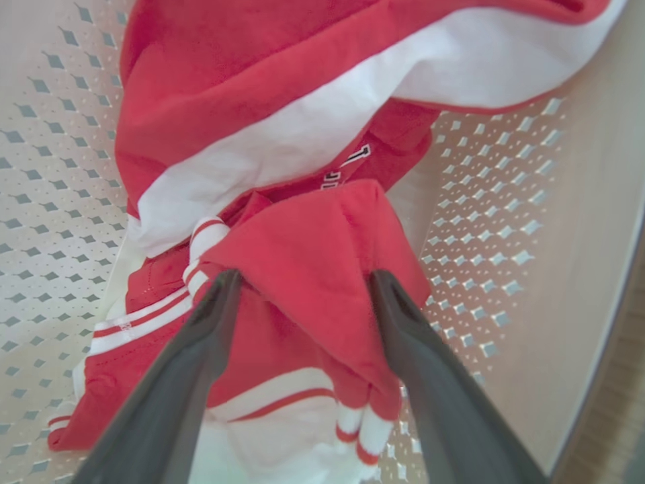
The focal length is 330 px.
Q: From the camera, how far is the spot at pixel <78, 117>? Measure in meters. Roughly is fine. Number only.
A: 0.18
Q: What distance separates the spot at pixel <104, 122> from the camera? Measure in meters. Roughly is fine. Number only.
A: 0.19
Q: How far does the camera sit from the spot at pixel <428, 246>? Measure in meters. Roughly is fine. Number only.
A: 0.19
